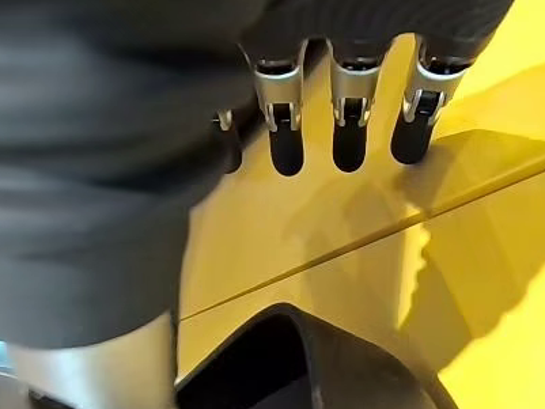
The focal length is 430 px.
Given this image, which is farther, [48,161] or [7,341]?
[7,341]

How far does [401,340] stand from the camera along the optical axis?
0.538 feet

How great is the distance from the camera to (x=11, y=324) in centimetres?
8.1

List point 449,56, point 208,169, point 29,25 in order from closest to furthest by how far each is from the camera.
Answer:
point 29,25
point 208,169
point 449,56

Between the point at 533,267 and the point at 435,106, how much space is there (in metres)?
0.06

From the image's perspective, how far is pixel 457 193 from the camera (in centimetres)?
16.1

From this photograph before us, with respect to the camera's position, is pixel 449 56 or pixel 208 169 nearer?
pixel 208 169

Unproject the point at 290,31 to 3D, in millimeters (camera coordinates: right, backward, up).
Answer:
(4, -87, 34)

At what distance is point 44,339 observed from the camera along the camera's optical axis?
0.08 m

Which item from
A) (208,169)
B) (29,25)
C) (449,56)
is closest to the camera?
(29,25)

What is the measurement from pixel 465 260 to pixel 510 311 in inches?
1.02

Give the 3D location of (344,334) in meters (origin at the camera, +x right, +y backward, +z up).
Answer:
(0.023, -0.133, -0.041)

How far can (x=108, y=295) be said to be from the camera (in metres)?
0.08

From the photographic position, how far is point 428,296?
0.520ft

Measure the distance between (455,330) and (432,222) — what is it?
0.05 m

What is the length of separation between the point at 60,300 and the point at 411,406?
0.09m

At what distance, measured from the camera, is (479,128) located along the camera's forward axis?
162mm

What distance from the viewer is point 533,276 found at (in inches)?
4.86

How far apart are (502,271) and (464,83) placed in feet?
0.28

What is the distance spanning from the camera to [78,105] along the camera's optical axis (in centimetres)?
5.5

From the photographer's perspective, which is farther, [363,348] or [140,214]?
[363,348]

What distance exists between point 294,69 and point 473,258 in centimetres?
8.9

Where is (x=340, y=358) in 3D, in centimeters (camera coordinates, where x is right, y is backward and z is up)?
(2.0, -12.0, -4.4)
